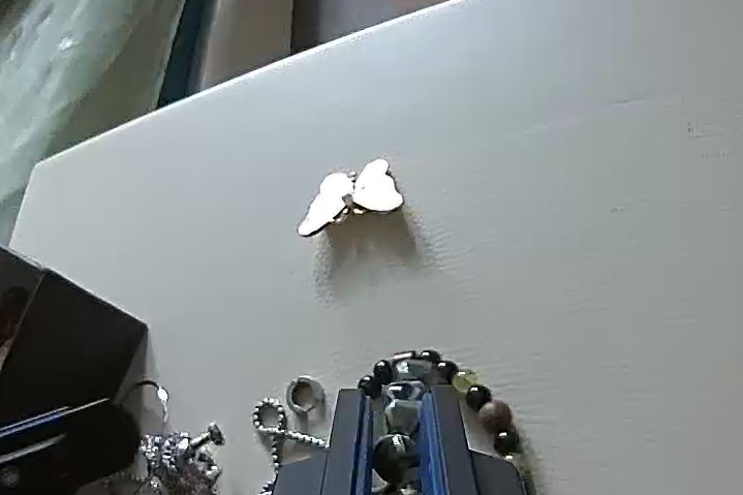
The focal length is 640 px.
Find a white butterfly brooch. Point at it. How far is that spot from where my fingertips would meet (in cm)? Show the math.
Where the fingertips would meet: at (395, 422), depth ≈ 12.9 cm
White butterfly brooch: at (344, 194), depth ≈ 23.8 cm
Forward = object depth - fingertip depth = 23.8 - 12.9 = 10.9 cm
Right of the fingertips ≈ -1.8 cm
Down from the fingertips ≈ -5.6 cm
Total distance = sqrt(forward^2 + right^2 + down^2) = sqrt(10.9^2 + (-1.8)^2 + (-5.6)^2) = 12.4 cm
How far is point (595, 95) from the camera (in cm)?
21.5
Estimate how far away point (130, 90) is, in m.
0.505
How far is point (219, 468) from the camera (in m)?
0.215
